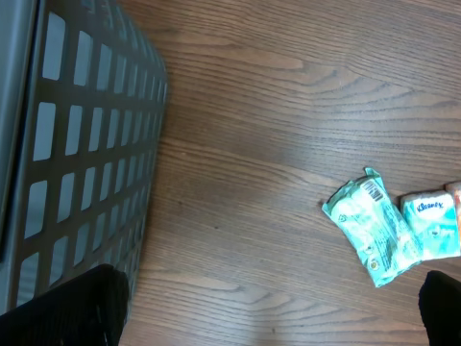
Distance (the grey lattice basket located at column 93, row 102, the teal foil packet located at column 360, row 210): 28.5 cm
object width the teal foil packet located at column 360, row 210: 6.4 cm
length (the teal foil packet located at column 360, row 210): 11.6 cm
